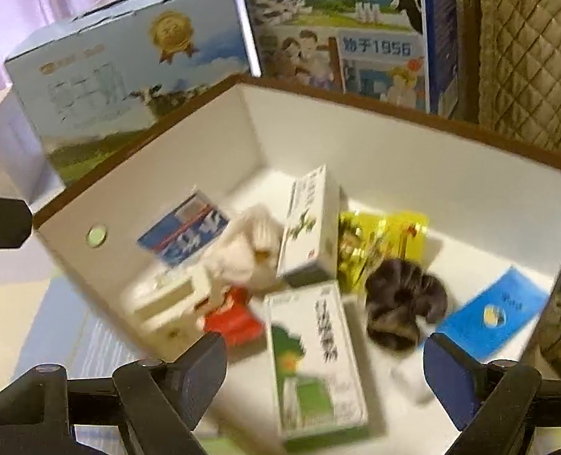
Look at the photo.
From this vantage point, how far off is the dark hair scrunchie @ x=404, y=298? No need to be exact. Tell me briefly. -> Around 31 centimetres.
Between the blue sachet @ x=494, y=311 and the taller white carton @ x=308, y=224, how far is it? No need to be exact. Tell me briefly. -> approx 16 centimetres
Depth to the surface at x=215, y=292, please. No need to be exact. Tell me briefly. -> Close to 35 centimetres.
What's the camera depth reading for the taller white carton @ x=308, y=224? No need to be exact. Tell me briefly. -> Depth: 37 centimetres.
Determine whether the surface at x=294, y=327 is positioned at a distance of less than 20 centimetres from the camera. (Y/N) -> N.
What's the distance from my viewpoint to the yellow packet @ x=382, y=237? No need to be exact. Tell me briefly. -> Roughly 37 centimetres from the viewpoint.
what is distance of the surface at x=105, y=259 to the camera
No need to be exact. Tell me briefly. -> About 40 centimetres from the camera.
